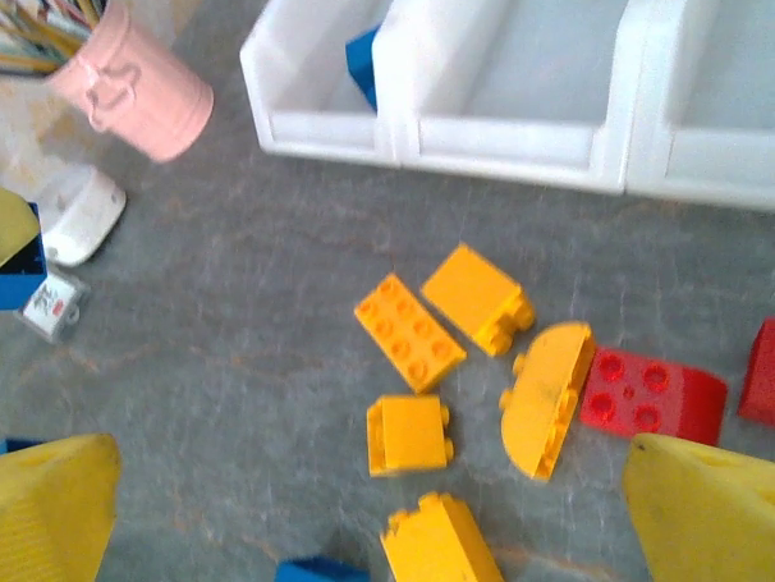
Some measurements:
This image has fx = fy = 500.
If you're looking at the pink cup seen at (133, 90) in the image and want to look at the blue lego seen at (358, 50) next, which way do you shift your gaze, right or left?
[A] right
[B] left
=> A
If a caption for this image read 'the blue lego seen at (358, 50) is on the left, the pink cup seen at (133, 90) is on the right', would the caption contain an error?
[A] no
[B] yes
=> B
